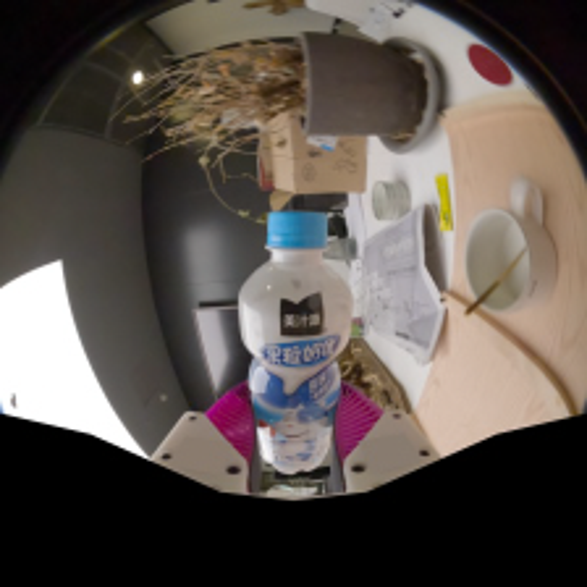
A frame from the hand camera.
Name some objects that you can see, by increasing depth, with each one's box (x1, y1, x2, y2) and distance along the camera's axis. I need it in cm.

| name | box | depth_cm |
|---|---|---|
| yellow packet | [435, 173, 453, 231] | 27.3 |
| cardboard box | [267, 113, 367, 194] | 56.1 |

